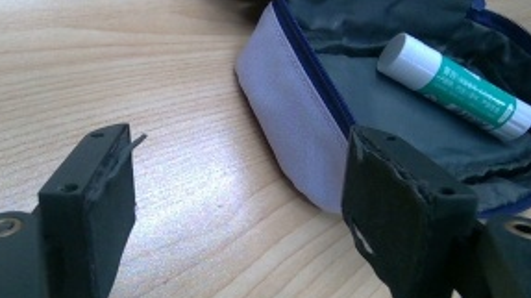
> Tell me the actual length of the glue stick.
It's 10 cm long.
